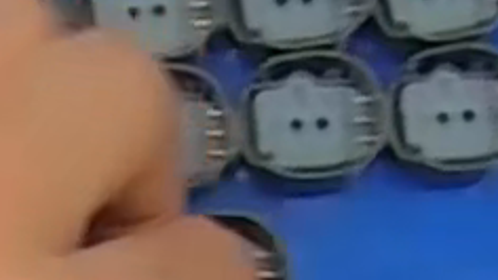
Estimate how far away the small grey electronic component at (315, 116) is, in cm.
25.3
